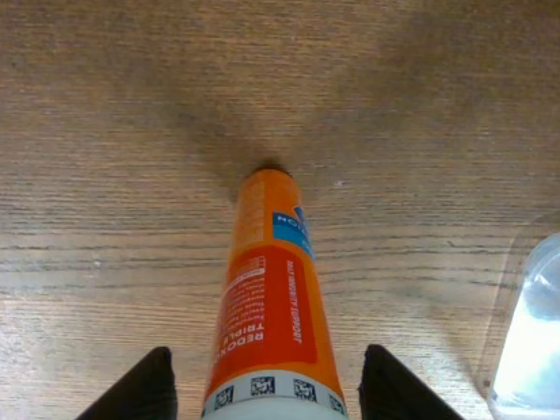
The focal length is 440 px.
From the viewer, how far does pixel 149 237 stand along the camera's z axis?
20.5 cm

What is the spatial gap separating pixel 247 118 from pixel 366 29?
6.0cm

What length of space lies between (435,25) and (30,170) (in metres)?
0.18

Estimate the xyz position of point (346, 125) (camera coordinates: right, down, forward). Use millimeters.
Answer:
(28, -36, 189)

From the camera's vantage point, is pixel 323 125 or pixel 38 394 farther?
pixel 38 394

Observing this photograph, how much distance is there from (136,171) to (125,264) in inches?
1.86

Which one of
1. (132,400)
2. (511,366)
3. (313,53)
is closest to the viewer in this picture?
(132,400)

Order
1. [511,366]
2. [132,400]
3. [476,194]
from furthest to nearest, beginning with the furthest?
[511,366], [476,194], [132,400]

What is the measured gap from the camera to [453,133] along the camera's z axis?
0.623 ft

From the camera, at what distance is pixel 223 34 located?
6.93 inches

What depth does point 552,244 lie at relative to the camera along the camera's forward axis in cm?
20.8

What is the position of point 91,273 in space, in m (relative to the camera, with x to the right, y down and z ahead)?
(-0.091, 0.031, 0.211)

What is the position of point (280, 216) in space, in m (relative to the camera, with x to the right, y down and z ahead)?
(0.000, 0.002, 0.146)

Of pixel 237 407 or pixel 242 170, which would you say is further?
pixel 242 170

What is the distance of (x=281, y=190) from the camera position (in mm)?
172

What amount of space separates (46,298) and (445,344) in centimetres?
20.3

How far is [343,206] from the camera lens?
0.20 metres

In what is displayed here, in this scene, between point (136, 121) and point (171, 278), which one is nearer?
point (136, 121)

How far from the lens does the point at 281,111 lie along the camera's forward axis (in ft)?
0.61

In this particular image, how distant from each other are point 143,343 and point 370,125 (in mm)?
156

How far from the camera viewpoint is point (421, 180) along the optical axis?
0.20 metres

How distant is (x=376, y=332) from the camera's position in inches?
8.81

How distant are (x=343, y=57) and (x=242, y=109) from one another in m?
0.05
